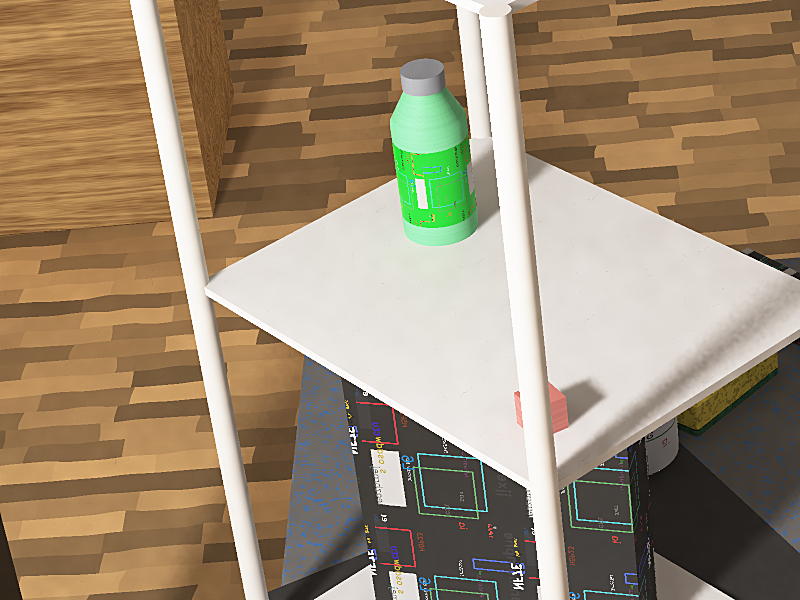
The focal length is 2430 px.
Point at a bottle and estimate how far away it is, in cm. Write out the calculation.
Position in the image: (432, 158)
Edge pixels: (420, 59), (443, 245)
Span in pixels = √((443 - 420)² + (245 - 59)²) = 187 px
Actual span ≈ 13.3 cm
Distance from the camera = focal length × actual span / span in pixels = 2430 × 13.3 / 187 = 172.8 cm
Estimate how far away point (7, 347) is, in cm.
346.7
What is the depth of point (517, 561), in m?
1.78
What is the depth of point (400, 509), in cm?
178.6
